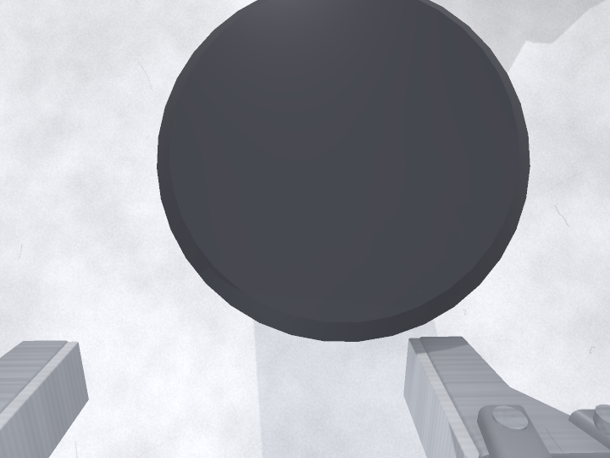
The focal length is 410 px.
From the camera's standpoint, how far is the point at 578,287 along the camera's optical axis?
180mm

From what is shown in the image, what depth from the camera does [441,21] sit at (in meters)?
0.08

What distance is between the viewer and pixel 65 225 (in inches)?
7.53

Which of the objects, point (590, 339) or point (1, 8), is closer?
point (590, 339)

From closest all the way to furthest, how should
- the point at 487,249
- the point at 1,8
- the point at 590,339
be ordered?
the point at 487,249 < the point at 590,339 < the point at 1,8

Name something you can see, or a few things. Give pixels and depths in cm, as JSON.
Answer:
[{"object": "can", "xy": [343, 164], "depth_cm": 7.8}]

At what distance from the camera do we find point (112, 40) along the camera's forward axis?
0.20m

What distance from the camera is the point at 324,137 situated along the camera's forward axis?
0.257ft

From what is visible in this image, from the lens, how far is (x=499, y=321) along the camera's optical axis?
0.18 meters

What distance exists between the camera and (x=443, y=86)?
7.9 cm

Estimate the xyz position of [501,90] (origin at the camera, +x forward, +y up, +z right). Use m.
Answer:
(0.078, 0.026, 0.037)

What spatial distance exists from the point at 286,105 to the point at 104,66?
162 millimetres

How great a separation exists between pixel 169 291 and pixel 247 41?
13.3 cm

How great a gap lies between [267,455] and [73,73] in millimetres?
199

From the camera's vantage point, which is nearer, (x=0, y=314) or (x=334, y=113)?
(x=334, y=113)

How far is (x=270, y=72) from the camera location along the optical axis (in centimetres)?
8.0

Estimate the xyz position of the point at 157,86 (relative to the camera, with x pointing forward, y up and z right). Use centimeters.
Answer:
(19.8, 6.8, -7.1)

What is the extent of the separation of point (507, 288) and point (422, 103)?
13.2 centimetres
